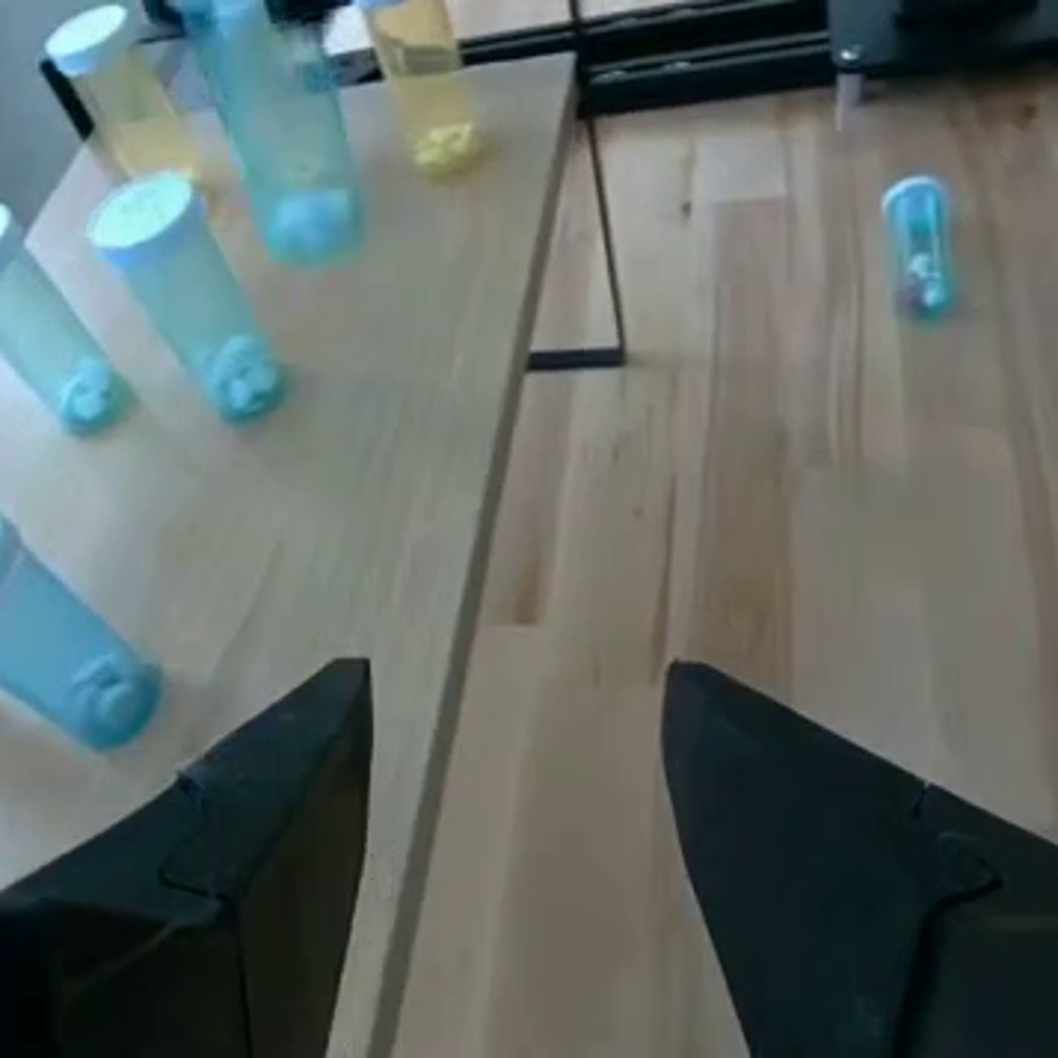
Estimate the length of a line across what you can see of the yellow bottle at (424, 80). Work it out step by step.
True size ≈ 2.2 cm
Edge pixels: (392, 92), (462, 67)
Size in the image = √((462 - 392)² + (92 - 67)²) = 74 px
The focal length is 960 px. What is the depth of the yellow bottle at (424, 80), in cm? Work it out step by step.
Depth = focal length × true size / size in the image = 960 × 2.2 / 74 = 28.5 cm
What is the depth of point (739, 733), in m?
0.09
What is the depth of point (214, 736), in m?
0.20
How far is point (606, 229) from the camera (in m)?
0.47
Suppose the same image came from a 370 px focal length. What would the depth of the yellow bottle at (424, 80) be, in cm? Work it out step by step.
Depth = focal length × true size / size in the image = 370 × 2.2 / 74 = 11.0 cm
